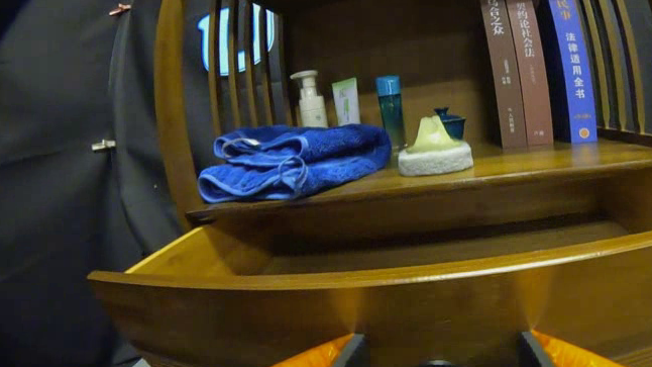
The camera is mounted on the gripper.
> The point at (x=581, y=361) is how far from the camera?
The camera is 0.073 meters from the point at (x=581, y=361).
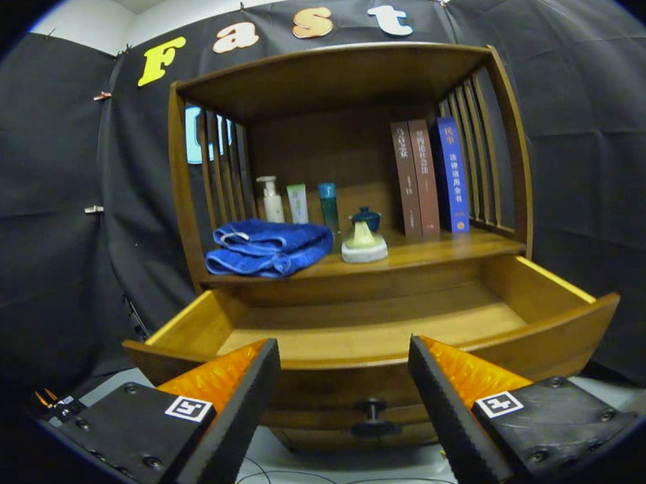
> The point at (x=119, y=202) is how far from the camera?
The camera is 1.074 meters from the point at (x=119, y=202).
